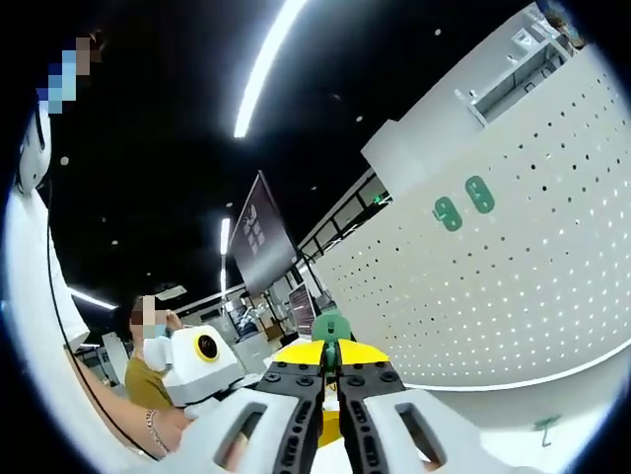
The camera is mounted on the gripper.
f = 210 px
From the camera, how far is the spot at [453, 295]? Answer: 25.2 centimeters
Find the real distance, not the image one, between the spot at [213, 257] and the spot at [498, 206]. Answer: 452.1 centimeters
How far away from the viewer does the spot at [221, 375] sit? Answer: 13.9 centimeters
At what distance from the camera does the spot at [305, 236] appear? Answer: 549.1 centimeters
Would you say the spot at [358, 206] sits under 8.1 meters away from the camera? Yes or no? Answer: yes
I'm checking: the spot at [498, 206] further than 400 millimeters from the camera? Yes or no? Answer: no
